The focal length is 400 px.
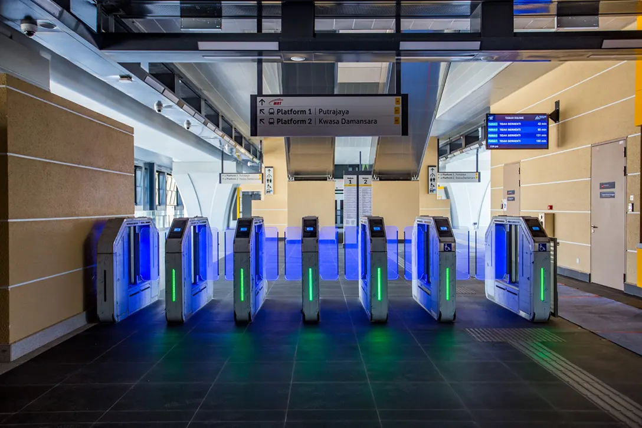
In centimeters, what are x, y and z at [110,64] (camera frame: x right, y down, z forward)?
(-268, -190, 512)

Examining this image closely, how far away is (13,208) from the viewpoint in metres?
3.79

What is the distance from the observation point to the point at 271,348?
4062 millimetres

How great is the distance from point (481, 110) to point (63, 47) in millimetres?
10683

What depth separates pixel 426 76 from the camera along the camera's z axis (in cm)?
858

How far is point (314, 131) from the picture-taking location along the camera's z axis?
5.11m

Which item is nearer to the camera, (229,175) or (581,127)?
(581,127)

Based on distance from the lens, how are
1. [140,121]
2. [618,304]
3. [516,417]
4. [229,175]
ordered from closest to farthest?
[516,417], [618,304], [140,121], [229,175]

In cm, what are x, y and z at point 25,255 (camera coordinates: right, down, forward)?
(-289, 40, 393)

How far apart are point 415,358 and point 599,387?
1435 millimetres

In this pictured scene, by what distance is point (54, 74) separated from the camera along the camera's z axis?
6102mm

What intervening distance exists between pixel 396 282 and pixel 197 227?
3.83 metres

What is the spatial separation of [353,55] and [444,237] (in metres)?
2.44

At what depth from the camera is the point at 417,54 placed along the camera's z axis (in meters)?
4.25

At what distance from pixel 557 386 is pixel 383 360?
1.40 m

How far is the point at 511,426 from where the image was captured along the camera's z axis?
8.54ft

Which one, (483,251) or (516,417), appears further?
(483,251)

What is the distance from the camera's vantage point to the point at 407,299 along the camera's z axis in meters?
6.29

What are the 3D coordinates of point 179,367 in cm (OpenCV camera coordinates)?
(-127, 137, 359)

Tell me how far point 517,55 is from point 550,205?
5278 mm

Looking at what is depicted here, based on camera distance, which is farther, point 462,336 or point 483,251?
point 483,251

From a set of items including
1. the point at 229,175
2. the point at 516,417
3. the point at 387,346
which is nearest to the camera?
the point at 516,417

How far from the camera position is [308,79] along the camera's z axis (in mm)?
7922
